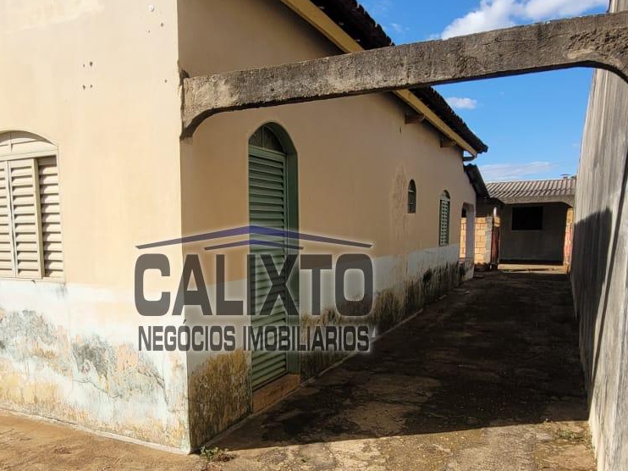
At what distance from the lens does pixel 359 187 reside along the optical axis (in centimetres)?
757

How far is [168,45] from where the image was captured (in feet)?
13.0

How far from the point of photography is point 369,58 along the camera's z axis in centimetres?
340

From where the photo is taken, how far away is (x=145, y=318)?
4.08 m

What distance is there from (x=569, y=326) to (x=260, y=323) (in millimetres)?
6677

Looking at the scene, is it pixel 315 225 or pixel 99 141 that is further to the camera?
pixel 315 225

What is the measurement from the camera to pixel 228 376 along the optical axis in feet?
14.8

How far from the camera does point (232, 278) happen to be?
4.50 m

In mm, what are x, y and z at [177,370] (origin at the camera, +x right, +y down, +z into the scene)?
(-1158, 1128, 3966)

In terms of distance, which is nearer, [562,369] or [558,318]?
[562,369]

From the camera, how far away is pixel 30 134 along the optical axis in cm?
455

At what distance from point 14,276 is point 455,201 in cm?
1217

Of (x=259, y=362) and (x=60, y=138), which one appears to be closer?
(x=60, y=138)

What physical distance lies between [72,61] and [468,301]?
10442mm

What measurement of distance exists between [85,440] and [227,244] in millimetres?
2198

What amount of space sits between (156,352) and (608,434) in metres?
3.31

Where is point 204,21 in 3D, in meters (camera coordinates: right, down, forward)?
(-0.95, -1.73, 4.27)

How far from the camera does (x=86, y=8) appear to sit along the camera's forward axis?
4.22 m

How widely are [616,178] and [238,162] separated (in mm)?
3410

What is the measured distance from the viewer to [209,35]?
433cm

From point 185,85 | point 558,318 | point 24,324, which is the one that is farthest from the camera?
point 558,318

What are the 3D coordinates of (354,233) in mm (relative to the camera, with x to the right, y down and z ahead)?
(497, 15, 7373)

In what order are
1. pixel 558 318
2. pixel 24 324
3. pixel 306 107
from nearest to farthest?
pixel 24 324
pixel 306 107
pixel 558 318
